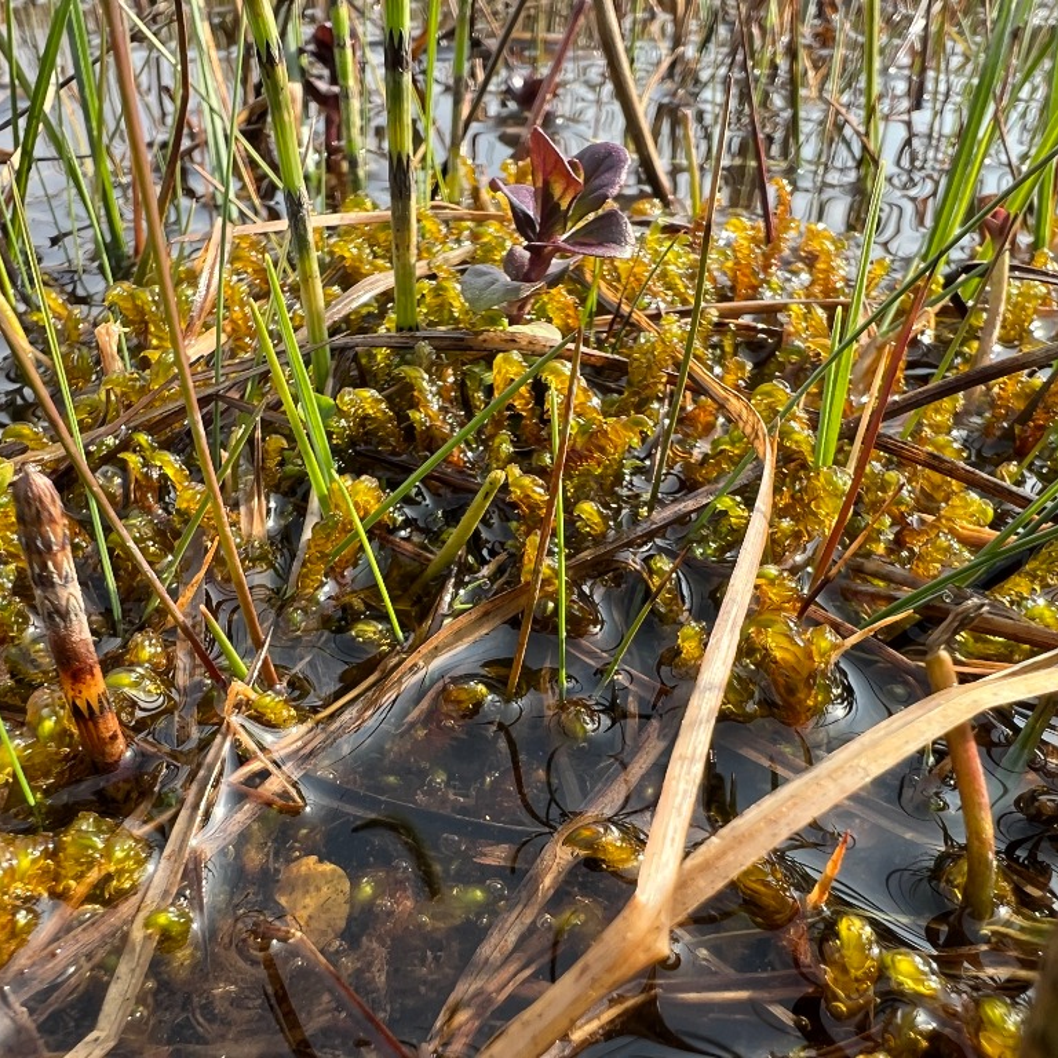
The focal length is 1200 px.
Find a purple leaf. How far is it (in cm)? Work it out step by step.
Pixel: (551, 185)
Opposite edges: (537, 126), (557, 236)
Size in pixels = sqrt((557 - 537)^2 + (236 - 126)^2) = 112 px
Physical size: about 1.7 cm
Depth = focal length * physical size / size in pixels = 1200 * 1.7 / 112 = 18.2 cm
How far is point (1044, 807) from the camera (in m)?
0.145
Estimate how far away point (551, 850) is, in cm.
14.4
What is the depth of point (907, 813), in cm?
14.7
